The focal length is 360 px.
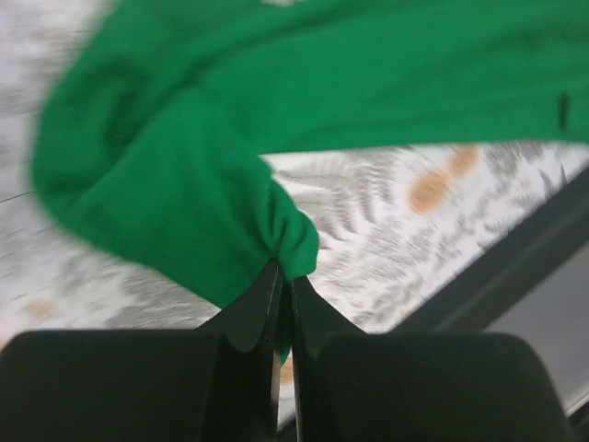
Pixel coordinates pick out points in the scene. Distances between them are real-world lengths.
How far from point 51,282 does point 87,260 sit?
0.028m

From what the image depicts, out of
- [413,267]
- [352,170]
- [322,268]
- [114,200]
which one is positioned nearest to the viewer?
[114,200]

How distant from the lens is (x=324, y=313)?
89 mm

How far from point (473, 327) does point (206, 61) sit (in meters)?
0.421

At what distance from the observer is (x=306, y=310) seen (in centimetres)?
9.0

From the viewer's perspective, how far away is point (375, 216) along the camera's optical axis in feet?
1.000

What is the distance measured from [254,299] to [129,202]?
151 mm

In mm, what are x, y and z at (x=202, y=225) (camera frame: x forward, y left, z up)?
(212, 50, 0)

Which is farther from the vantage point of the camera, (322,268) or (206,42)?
(322,268)

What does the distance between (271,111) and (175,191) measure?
77mm

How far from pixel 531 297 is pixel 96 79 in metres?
0.517

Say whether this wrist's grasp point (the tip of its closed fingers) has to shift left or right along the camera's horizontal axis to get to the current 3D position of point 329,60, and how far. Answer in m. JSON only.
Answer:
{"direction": "right", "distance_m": 0.027}

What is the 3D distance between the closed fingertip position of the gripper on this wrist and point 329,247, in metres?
0.158

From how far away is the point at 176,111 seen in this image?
0.203 meters

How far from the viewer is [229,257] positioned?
0.209m

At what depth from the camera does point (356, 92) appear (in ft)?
0.787

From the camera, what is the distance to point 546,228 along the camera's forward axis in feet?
1.294

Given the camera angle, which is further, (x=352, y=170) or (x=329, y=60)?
(x=352, y=170)

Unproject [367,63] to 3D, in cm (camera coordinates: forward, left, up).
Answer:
(23.3, -5.2, 10.5)

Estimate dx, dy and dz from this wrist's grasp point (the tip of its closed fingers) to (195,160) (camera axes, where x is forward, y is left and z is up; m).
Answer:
(0.055, 0.050, 0.054)

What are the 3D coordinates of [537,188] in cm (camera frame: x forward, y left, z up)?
(35.7, -25.0, 3.6)

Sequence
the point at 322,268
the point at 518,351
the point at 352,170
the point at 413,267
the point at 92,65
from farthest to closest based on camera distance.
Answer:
1. the point at 413,267
2. the point at 322,268
3. the point at 352,170
4. the point at 92,65
5. the point at 518,351

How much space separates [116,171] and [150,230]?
4.0 cm

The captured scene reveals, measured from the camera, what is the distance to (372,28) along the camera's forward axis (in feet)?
0.732

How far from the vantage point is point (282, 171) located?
257mm

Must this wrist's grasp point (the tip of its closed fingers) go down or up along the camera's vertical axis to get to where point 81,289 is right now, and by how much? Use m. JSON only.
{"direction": "down", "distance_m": 0.027}

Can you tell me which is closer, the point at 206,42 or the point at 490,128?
the point at 206,42
